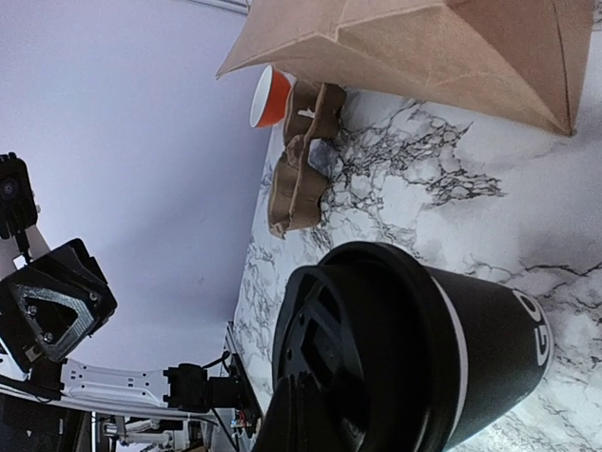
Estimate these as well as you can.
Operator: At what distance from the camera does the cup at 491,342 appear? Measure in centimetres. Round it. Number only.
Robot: 9
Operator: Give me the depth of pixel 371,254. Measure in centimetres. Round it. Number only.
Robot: 10
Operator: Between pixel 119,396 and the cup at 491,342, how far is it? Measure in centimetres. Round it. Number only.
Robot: 57
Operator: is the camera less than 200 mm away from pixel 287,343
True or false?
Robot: True.
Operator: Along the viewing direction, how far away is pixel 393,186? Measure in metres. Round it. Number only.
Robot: 0.27
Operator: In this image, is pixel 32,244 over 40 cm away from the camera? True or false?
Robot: False.
